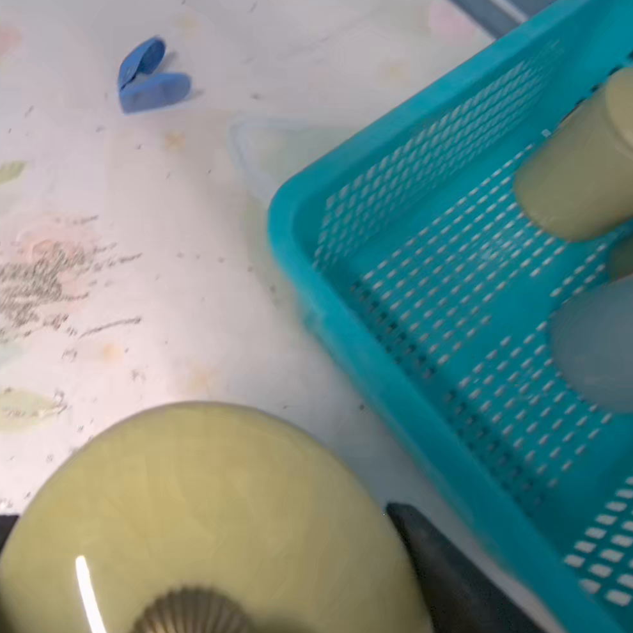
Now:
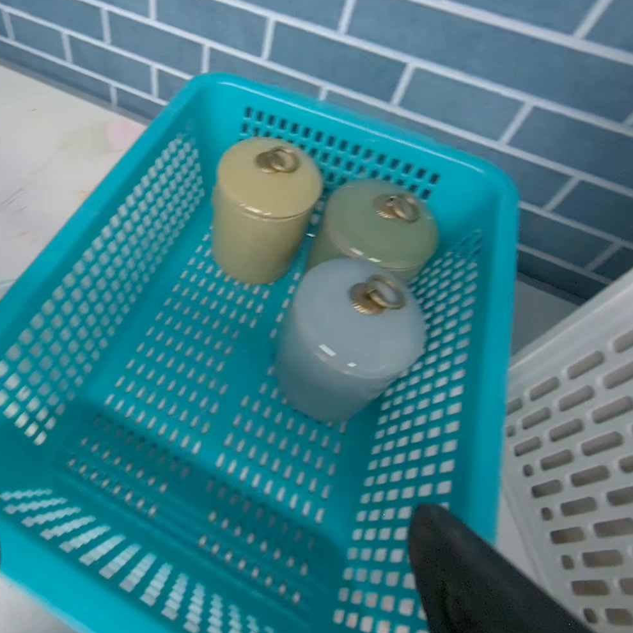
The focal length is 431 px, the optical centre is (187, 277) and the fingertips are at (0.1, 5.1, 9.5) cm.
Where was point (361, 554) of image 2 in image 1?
[610, 537]
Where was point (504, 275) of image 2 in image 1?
out of view
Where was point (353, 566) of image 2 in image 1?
[598, 542]
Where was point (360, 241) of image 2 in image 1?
out of view
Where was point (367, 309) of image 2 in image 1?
out of view
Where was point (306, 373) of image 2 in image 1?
[608, 344]
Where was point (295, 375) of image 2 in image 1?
[584, 341]
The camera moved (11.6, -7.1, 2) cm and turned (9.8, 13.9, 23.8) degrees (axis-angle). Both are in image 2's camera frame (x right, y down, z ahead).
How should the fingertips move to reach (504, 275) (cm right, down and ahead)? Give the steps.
Same point in image 1: out of view, so can't triangulate
Depth by eye ~ 26.5 cm
Right of the camera = (x - centre x) * depth / focal length = (504 - 187) * 26.5 / 431 = 19.5 cm
Down from the camera = (y - centre y) * depth / focal length = (275 - 277) * 26.5 / 431 = -0.1 cm
From the fingertips = (right, down, depth) - fingertips = (19.5, -0.1, 26.5) - (0.1, 5.1, 9.5) = (19.4, -5.2, 17.0) cm
If I closed now, would that point be between the fingertips? no
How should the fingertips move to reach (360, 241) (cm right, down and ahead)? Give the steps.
Same point in image 1: out of view, so can't triangulate
Depth by eye ~ 30.9 cm
Right of the camera ~ 12.4 cm
Down from the camera ~ -2.4 cm
From the fingertips = (right, down, depth) - fingertips = (12.4, -2.4, 30.9) - (0.1, 5.1, 9.5) = (12.3, -7.5, 21.4) cm
If I closed now, would that point be between the fingertips? no
